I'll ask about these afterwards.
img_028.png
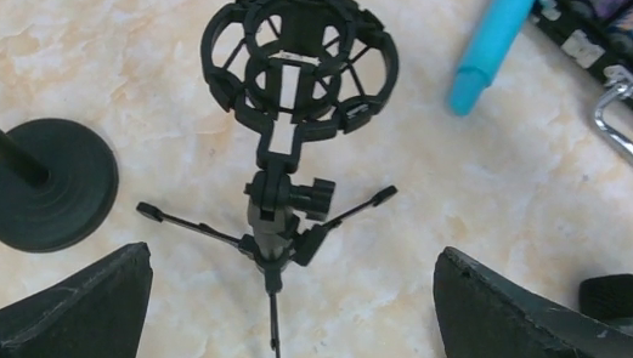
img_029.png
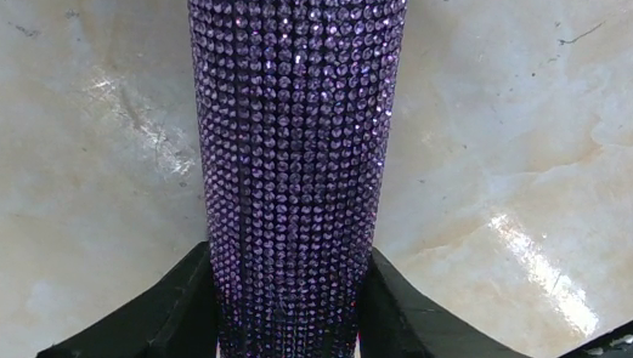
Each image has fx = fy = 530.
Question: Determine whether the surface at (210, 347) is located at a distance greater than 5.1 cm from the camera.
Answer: Yes.

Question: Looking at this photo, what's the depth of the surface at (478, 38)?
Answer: 12.4 cm.

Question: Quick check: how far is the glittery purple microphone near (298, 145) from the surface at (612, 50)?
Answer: 8.2 cm.

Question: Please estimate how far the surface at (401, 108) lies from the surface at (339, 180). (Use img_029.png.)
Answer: 3.9 cm.

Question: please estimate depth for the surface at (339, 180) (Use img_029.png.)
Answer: 10.1 cm.

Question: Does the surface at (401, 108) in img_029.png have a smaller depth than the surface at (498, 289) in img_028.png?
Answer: No.

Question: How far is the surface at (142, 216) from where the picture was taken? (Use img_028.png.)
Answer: 40.4 cm.

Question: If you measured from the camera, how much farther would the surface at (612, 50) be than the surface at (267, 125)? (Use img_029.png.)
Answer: 3.3 cm.

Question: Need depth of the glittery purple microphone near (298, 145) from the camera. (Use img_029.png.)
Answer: 9.5 cm.

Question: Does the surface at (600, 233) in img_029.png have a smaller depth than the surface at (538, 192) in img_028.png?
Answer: Yes.

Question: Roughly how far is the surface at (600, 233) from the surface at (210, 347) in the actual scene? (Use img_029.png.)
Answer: 12.1 cm.

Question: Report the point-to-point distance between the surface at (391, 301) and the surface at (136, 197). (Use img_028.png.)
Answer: 21.4 cm.

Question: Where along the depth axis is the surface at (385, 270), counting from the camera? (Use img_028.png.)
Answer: 40.2 cm.

